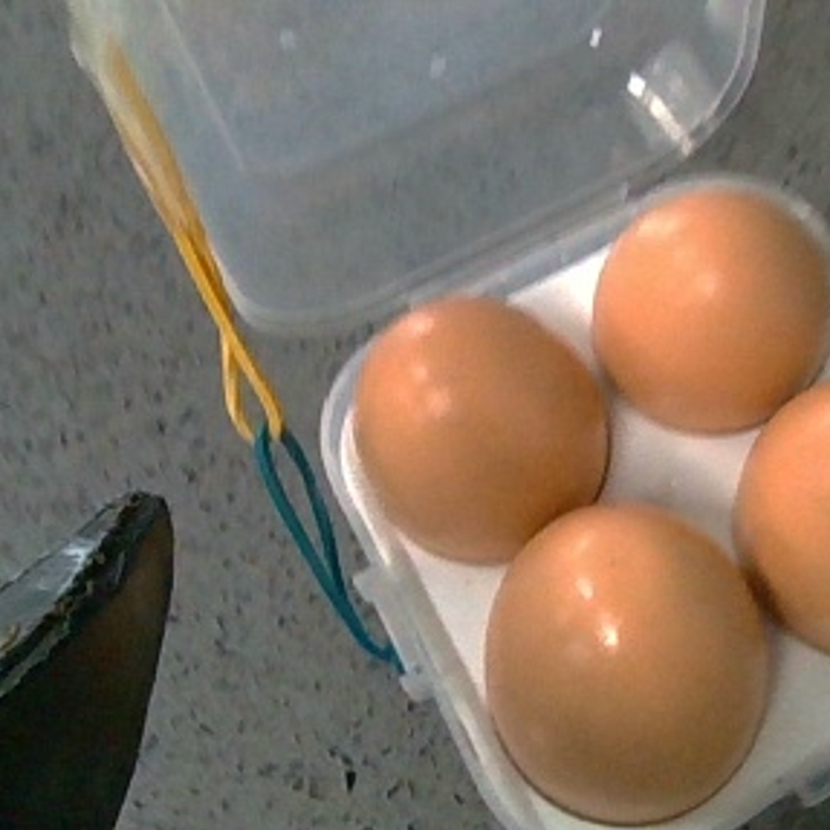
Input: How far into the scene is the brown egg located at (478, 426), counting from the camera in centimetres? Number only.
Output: 17.8
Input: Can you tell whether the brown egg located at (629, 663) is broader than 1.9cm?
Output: Yep.
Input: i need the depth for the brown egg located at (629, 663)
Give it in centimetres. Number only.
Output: 15.2
